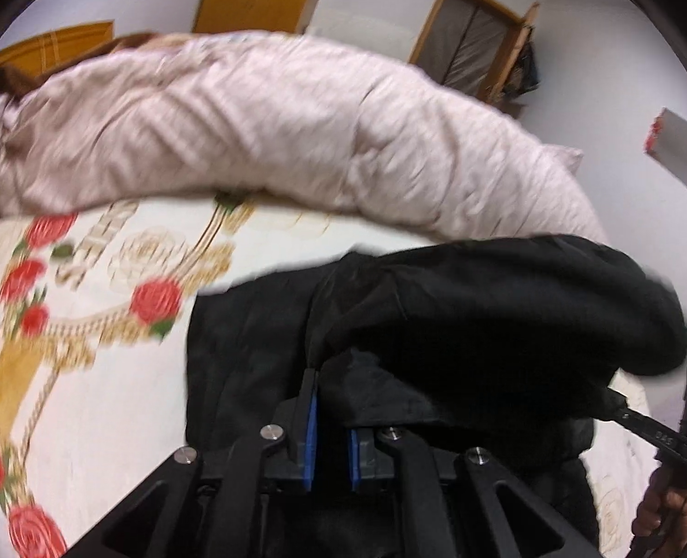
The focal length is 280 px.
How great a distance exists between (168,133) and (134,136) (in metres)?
0.060

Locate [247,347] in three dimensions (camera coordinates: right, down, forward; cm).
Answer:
(-6.9, 4.8, 19.0)

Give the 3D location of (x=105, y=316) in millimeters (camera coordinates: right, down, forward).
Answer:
(-252, 33, 220)

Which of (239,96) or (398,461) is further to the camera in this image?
(239,96)

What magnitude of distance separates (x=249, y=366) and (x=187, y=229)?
0.253 m

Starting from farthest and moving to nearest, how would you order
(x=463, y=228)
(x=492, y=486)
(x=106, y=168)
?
(x=463, y=228) > (x=106, y=168) > (x=492, y=486)

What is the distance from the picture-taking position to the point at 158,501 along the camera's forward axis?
0.041m

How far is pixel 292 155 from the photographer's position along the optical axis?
14.69 inches

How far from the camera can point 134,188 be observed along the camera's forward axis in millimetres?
330

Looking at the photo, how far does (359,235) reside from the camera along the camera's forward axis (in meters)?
0.442

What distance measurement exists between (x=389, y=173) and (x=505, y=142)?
0.872 ft

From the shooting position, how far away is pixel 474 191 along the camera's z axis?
44.3 centimetres

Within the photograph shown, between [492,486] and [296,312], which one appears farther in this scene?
[296,312]

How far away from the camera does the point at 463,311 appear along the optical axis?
8.6 cm

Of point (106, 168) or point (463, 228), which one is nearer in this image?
point (106, 168)

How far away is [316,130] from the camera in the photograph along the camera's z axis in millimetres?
365

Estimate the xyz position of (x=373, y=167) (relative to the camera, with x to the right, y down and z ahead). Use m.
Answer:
(0.048, -0.174, 0.417)

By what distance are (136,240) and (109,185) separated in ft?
0.407

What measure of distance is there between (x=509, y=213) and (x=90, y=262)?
0.669 metres

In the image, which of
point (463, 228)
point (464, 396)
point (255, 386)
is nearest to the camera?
point (464, 396)

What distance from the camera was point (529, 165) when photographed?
1.455 feet

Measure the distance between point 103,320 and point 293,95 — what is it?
0.388 metres

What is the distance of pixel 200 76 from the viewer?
0.338 meters
